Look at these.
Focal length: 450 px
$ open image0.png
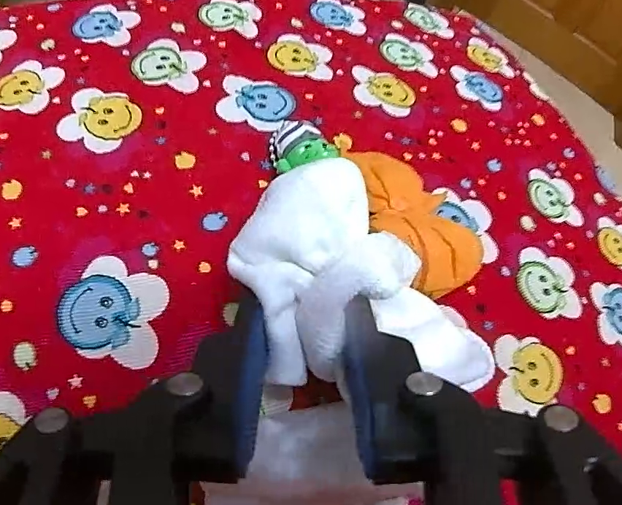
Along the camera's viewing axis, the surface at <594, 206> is 8.8 inches out.
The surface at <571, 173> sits 9.2 inches from the camera.
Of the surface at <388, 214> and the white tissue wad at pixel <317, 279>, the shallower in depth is the white tissue wad at pixel <317, 279>.
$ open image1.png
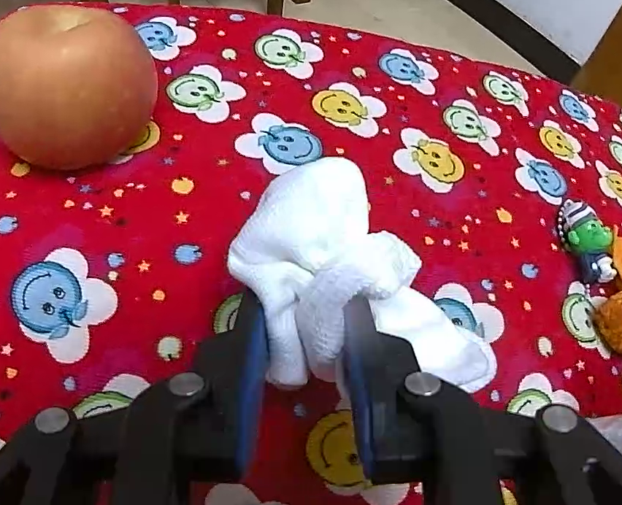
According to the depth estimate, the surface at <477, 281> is 7.1 inches from the camera.
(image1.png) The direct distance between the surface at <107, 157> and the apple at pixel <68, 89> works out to 1.5 inches.
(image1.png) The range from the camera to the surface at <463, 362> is 4.8 inches.
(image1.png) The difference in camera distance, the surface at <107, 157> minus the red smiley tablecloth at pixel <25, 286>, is 1.2 inches.
